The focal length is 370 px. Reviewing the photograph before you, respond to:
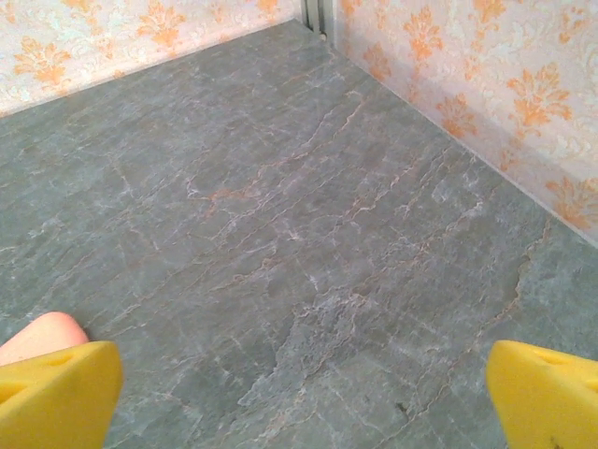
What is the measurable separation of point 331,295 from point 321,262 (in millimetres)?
26

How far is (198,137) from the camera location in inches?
14.03

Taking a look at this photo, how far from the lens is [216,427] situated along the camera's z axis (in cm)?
19.6

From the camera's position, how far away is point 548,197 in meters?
0.32

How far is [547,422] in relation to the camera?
72 mm

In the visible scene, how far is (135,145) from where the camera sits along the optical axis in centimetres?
35.9

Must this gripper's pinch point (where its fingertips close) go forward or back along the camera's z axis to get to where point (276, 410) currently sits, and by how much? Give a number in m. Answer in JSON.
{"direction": "forward", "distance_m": 0.105}

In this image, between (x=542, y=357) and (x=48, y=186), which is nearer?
(x=542, y=357)

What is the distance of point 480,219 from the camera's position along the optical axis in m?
0.26

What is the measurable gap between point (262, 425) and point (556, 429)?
0.522 ft

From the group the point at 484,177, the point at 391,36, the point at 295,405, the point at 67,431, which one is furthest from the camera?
the point at 391,36

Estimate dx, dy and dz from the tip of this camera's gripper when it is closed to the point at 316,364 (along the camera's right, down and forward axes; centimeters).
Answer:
(0.7, 4.8, 11.8)

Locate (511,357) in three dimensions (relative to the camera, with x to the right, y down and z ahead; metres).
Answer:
(0.048, 0.031, 0.084)

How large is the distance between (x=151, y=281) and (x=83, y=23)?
1.109 ft

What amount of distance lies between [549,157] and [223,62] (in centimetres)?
36.5

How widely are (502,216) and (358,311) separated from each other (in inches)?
5.10

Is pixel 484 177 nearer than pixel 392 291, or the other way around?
pixel 392 291

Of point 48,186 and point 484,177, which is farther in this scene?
point 48,186

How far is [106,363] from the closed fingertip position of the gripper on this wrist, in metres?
0.05

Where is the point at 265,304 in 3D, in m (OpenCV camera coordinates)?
(-0.024, 0.054, 0.239)

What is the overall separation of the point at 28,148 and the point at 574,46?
1.613 ft

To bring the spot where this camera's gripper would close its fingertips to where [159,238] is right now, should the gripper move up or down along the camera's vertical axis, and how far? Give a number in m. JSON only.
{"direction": "up", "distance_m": 0.022}

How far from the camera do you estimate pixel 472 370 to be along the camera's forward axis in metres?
0.20

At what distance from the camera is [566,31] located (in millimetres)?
251

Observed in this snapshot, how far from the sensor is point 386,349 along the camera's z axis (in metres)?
0.21

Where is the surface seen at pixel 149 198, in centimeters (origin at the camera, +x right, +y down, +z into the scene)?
(-13.0, -1.9, 31.0)

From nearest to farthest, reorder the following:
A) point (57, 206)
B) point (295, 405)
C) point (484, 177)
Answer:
point (295, 405) → point (484, 177) → point (57, 206)
